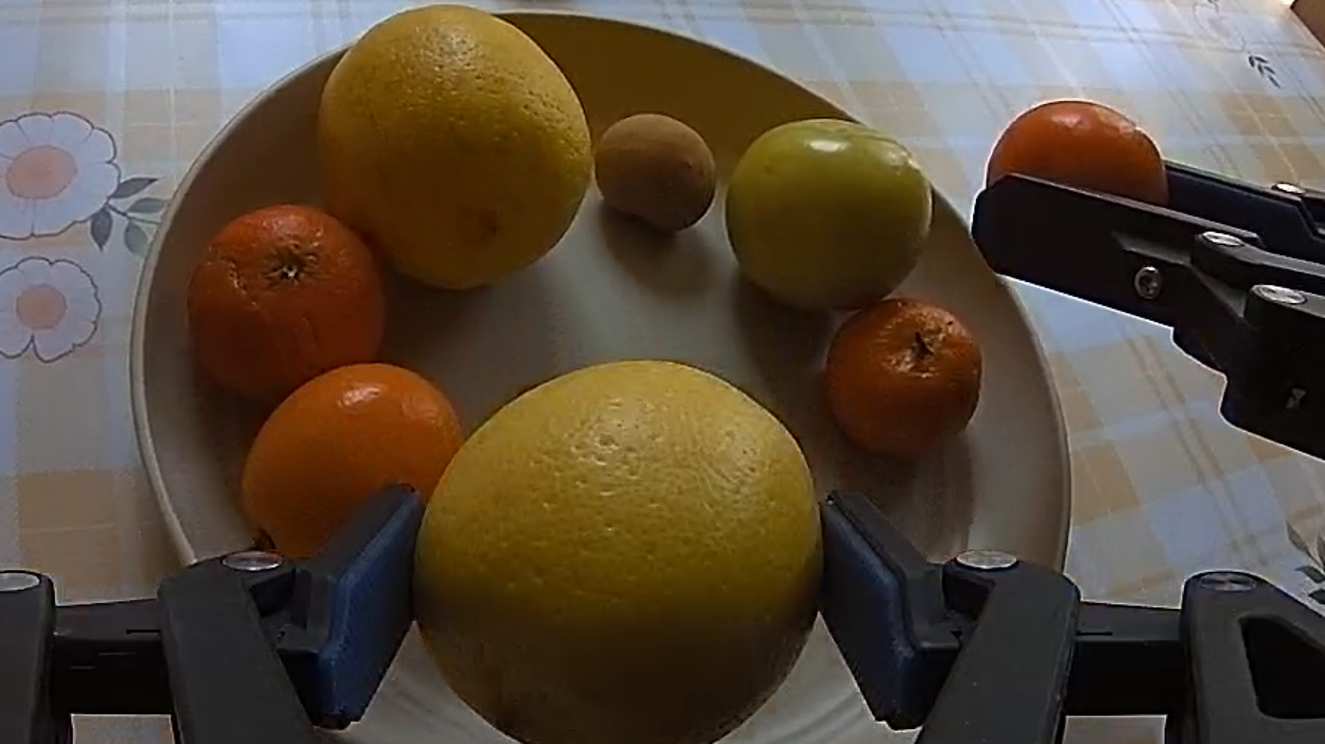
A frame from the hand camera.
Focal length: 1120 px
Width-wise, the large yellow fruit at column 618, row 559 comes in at 4.6 cm.
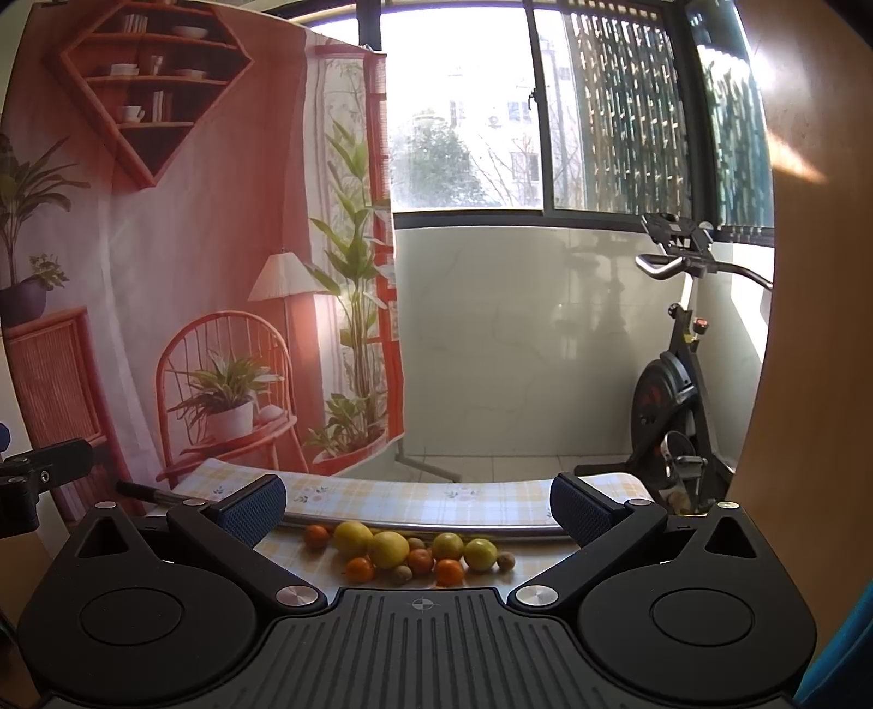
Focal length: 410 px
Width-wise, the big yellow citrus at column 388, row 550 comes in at 5.3 cm.
